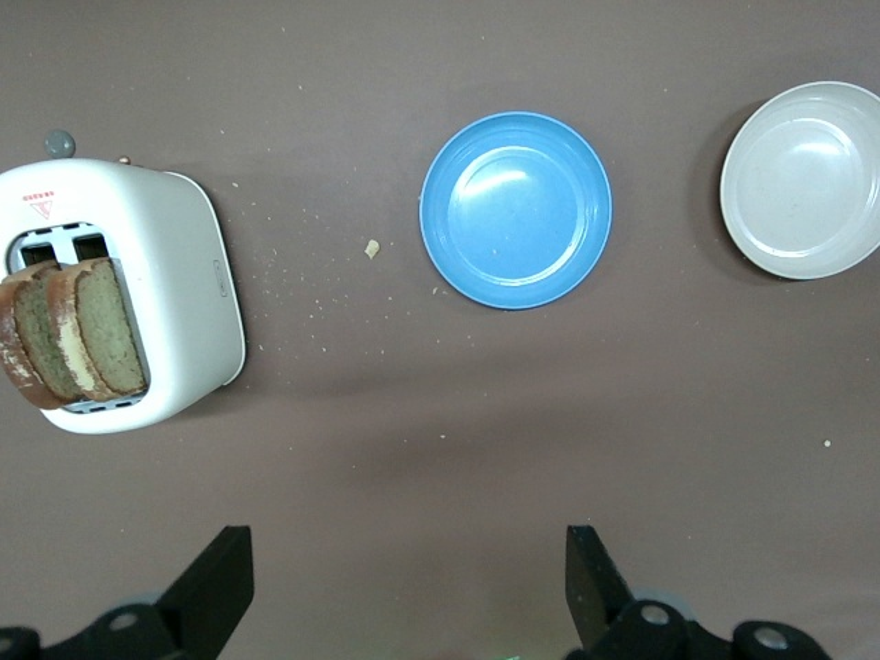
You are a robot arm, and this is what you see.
Question: In this picture, how far from the camera is the blue plate in cm?
Answer: Looks like 56.4 centimetres.

Question: Along whichever side is longest, how long is the bread slice @ x=87, y=308 in cm?
Answer: Around 9.9 centimetres long.

Question: Can I get the width of the blue plate in cm?
Answer: Somewhere near 19.9 centimetres.

